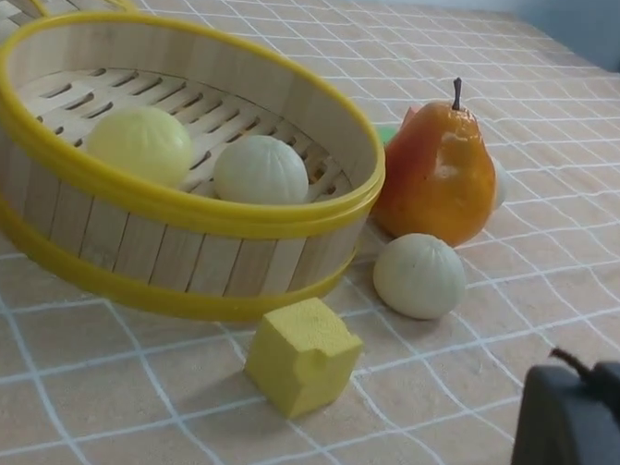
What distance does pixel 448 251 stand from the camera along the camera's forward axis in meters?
0.468

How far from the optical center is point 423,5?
1.057 m

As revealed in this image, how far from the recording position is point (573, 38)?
4.234 feet

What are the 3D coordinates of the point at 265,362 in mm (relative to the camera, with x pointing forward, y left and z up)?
(372, 20, -58)

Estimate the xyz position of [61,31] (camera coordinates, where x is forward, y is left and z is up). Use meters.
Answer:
(0.486, 0.148, 0.119)

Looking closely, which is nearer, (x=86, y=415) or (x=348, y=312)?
(x=86, y=415)

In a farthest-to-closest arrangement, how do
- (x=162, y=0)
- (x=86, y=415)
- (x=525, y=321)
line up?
1. (x=162, y=0)
2. (x=525, y=321)
3. (x=86, y=415)

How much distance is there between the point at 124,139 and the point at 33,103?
0.092 m

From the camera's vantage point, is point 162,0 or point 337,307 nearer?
point 337,307

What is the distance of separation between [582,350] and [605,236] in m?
0.169

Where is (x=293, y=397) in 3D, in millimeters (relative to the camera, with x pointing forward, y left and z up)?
(363, 7, -72)

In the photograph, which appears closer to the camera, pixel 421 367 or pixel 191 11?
pixel 421 367

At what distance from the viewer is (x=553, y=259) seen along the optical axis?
58.1 centimetres

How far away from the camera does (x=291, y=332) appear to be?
0.364 meters

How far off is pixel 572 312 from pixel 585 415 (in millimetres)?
449

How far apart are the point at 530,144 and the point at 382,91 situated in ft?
0.458

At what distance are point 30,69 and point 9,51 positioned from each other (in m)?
0.046

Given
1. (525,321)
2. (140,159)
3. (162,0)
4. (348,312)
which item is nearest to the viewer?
(140,159)

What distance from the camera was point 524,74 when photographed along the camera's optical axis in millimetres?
938

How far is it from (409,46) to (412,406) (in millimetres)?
568

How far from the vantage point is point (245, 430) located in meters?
0.353

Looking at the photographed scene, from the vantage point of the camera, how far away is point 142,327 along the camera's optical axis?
1.263 feet

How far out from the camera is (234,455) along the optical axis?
1.112 feet
